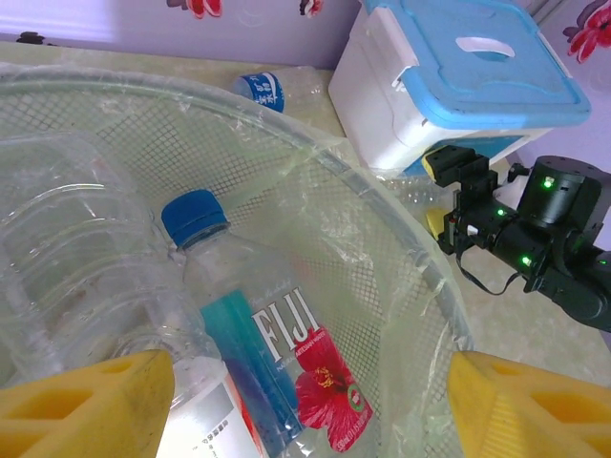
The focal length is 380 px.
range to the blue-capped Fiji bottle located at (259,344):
17.0 cm
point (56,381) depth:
7.2 cm
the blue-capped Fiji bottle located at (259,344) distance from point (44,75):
13.7 cm
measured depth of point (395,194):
57.1 cm
